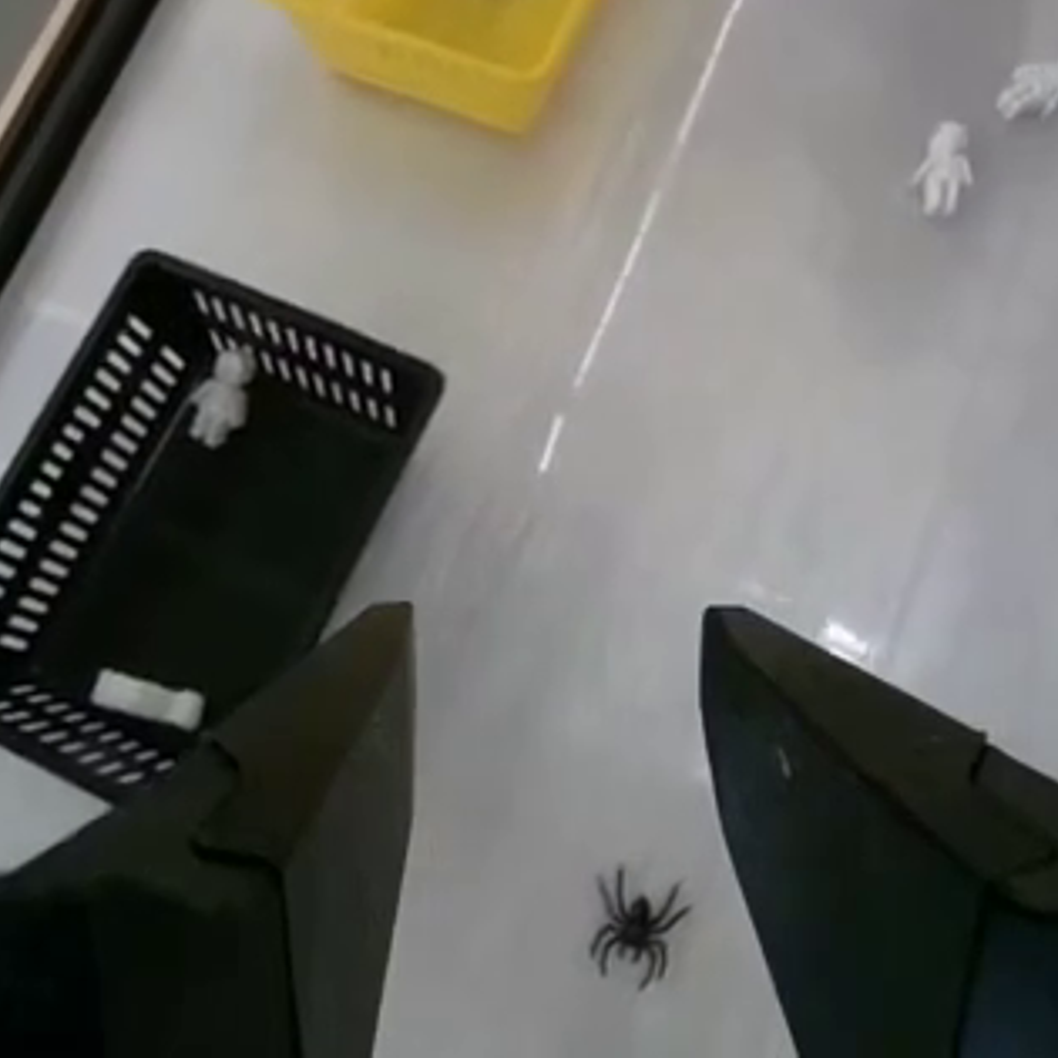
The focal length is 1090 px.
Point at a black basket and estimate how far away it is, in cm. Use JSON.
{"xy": [159, 555], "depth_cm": 37.7}
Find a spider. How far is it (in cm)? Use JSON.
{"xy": [636, 925], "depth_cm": 33.6}
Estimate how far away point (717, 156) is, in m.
0.408
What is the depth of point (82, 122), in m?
0.433
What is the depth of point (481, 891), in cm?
34.4
